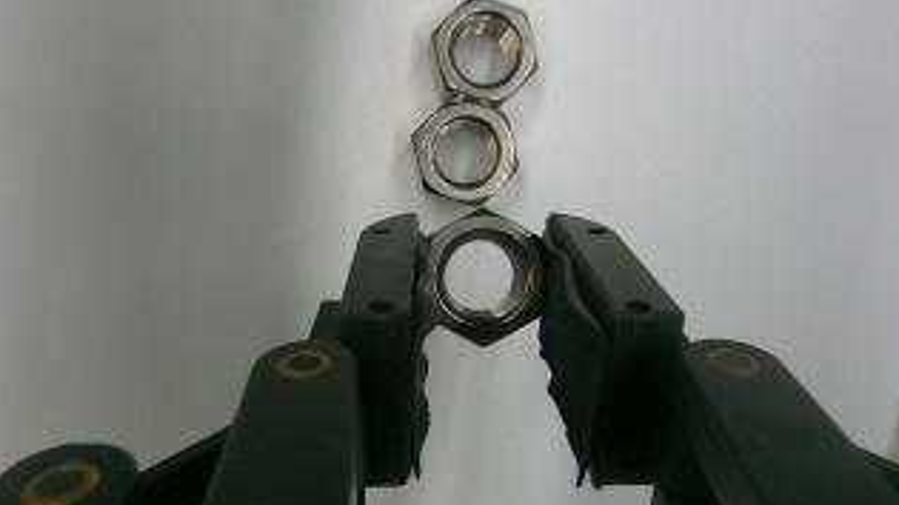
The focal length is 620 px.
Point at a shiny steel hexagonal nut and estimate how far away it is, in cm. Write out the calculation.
Location: (489, 18)
Edge pixels: (435, 51), (535, 51)
Size in pixels = 535 - 435 = 100 px
Actual size ≈ 2.2 cm
Depth = focal length · actual size / size in pixels = 620 · 2.2 / 100 = 13.6 cm
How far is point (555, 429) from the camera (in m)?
0.157
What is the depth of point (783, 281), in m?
0.158
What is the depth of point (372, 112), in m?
0.143
